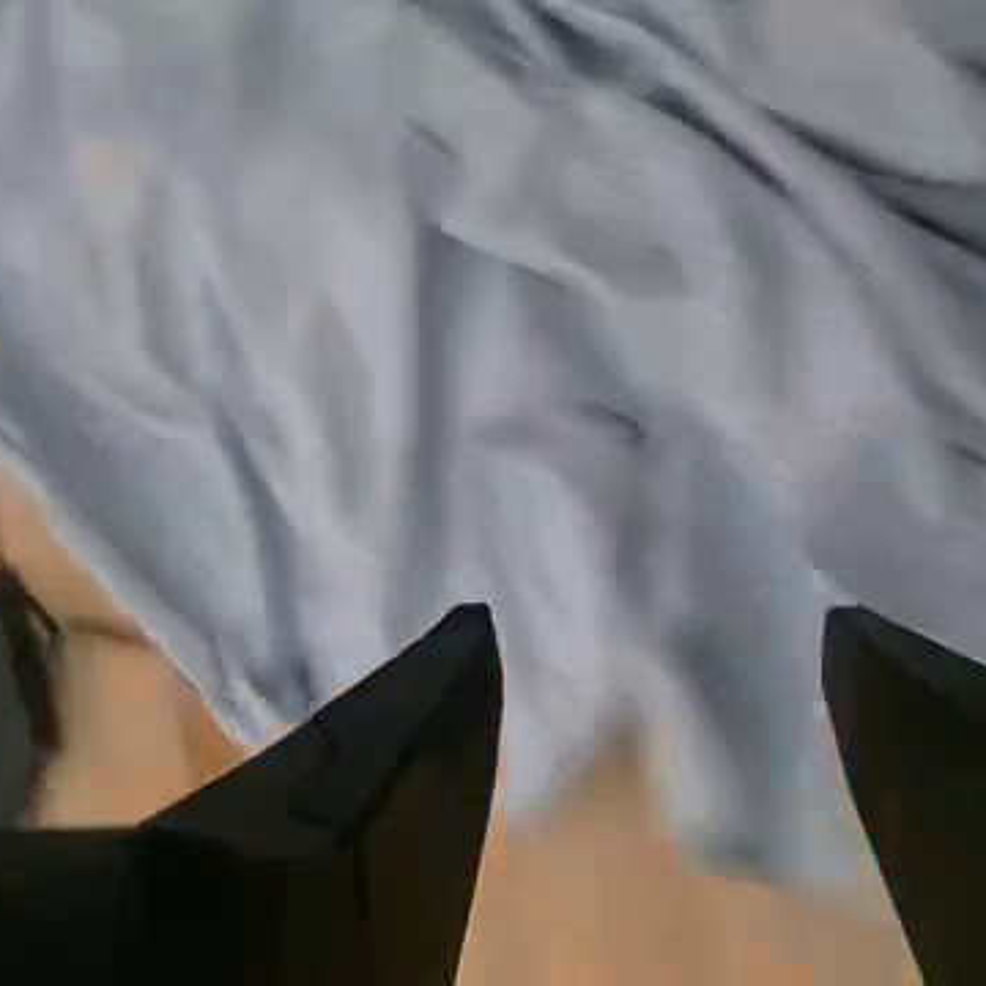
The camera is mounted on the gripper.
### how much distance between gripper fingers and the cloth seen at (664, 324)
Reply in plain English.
Around 116 mm to the cloth.

